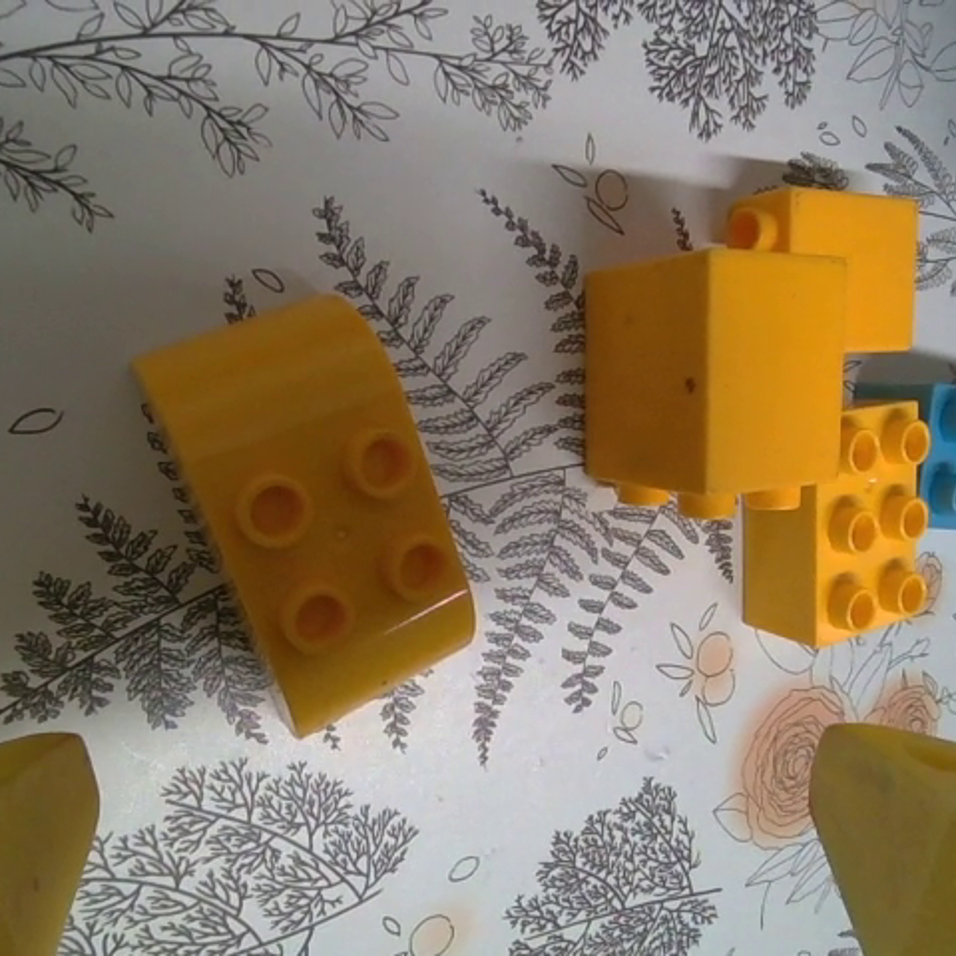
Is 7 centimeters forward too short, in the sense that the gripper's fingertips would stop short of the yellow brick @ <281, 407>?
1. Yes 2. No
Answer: 2.
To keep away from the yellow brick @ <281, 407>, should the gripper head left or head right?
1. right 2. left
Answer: 1.
